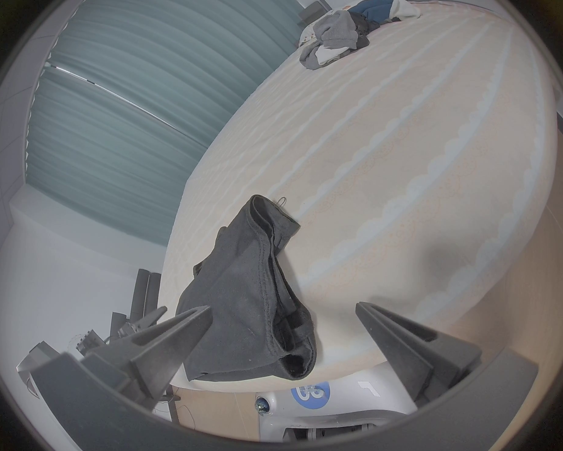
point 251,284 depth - 16.9 cm
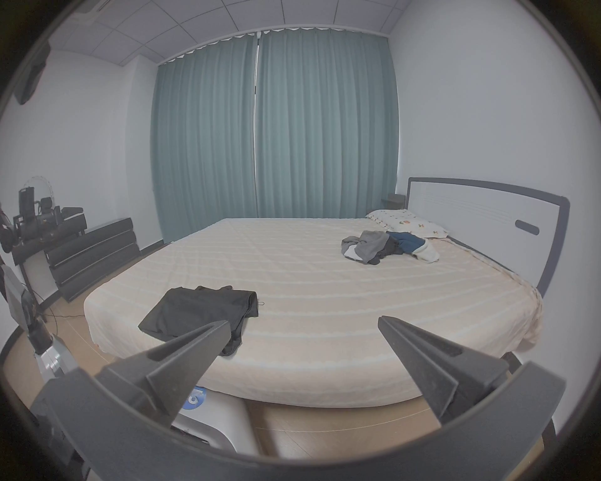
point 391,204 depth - 172.7 cm
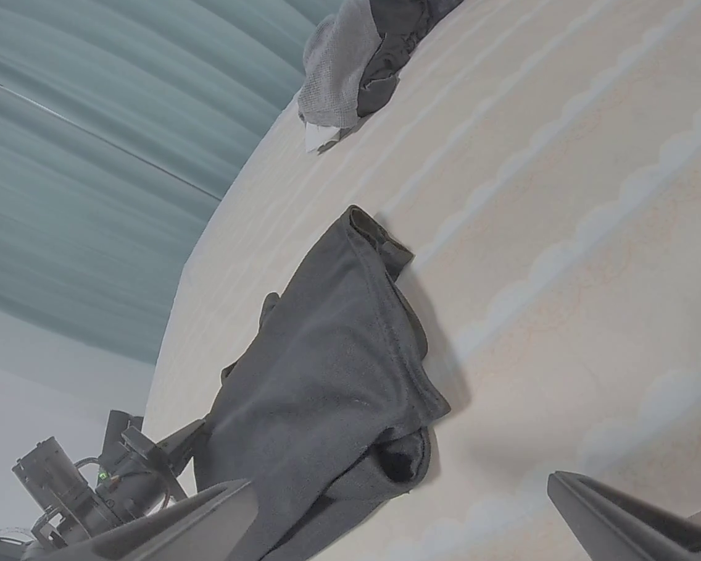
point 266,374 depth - 26.5 cm
